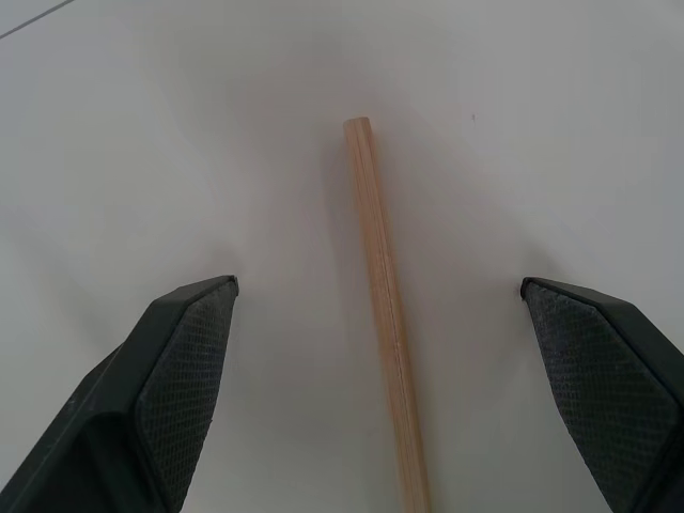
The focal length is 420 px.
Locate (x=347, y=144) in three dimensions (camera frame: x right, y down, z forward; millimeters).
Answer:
(1, -28, 104)

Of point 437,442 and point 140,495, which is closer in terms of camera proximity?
point 140,495

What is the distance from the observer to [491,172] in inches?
4.11

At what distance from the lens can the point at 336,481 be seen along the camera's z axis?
0.09 metres

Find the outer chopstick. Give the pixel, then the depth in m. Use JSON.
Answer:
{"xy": [383, 309], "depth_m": 0.096}

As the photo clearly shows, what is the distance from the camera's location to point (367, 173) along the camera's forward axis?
0.331 feet

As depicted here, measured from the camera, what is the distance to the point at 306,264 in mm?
104

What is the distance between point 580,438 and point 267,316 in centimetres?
7.0

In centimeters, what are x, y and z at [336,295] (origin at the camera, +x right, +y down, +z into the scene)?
(-0.2, 0.9, 10.2)

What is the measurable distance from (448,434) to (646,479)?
40 millimetres

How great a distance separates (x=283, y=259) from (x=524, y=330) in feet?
0.20

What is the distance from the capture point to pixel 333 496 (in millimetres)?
93

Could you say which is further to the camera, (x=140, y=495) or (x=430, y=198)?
(x=430, y=198)

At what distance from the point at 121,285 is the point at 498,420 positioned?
0.10 meters

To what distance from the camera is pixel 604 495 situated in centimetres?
7.0

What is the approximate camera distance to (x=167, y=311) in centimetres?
7.1

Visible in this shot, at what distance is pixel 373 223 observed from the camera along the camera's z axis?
9.9 cm
